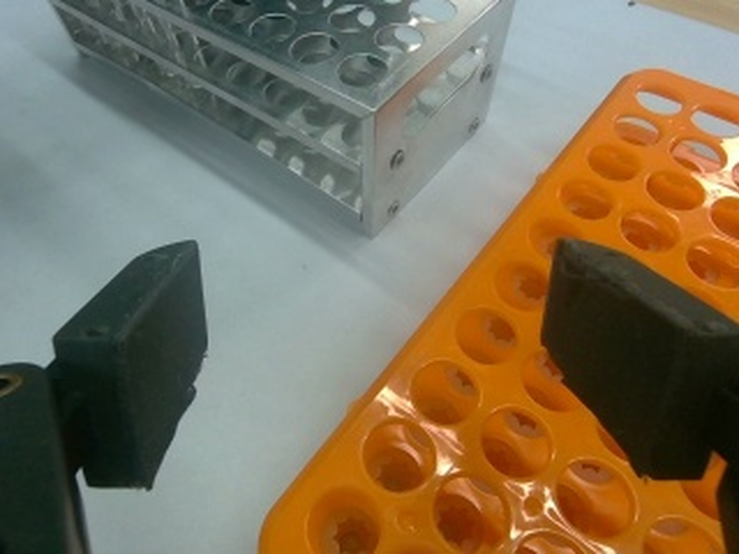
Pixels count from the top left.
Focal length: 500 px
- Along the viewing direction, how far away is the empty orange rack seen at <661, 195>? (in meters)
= 0.186
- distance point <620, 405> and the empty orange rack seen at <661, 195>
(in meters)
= 0.134
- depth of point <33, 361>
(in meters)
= 0.201
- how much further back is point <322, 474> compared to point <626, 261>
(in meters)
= 0.043
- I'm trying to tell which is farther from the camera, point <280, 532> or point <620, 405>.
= point <280, 532>
